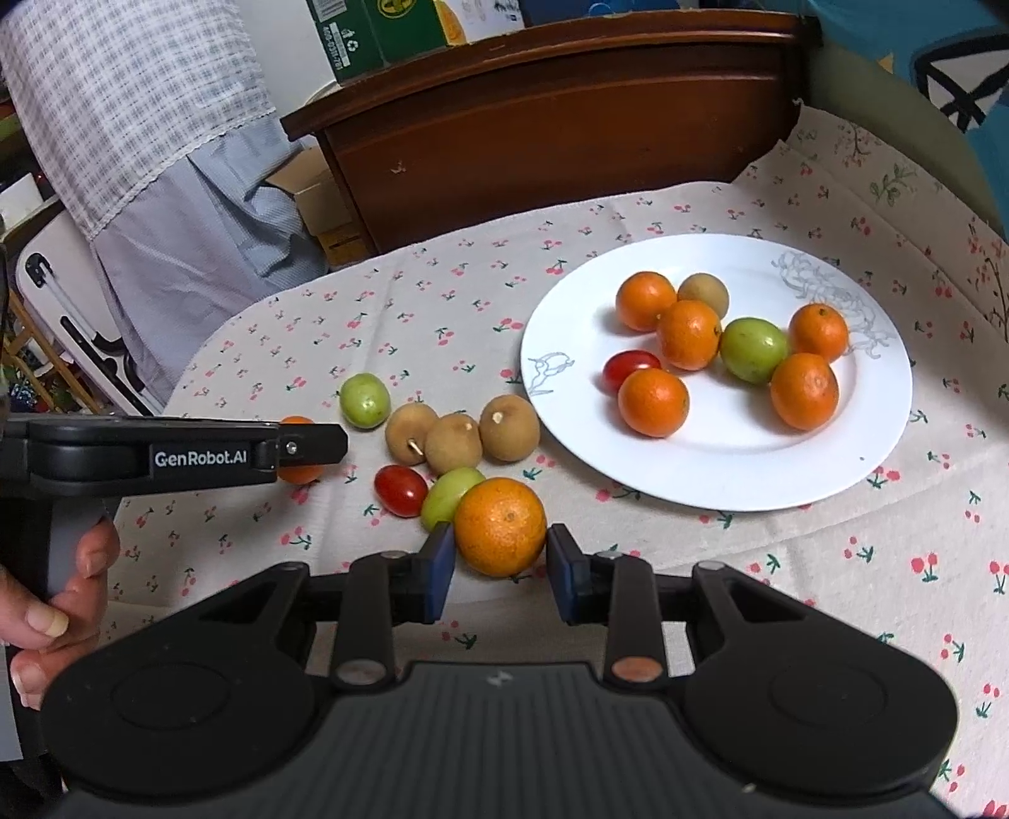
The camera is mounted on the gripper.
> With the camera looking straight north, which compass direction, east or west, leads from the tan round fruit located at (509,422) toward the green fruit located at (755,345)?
East
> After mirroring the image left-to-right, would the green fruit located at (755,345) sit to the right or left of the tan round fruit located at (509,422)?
Left
